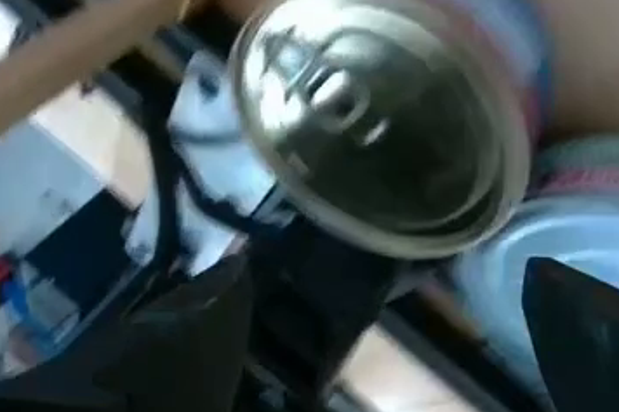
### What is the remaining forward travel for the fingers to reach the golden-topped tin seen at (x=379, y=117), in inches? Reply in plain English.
The golden-topped tin seen at (x=379, y=117): 1.6 in.

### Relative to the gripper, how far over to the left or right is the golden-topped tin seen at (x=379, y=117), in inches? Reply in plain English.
For the golden-topped tin seen at (x=379, y=117): 0.2 in right.

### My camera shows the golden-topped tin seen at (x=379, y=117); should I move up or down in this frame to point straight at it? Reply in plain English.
Should be up.

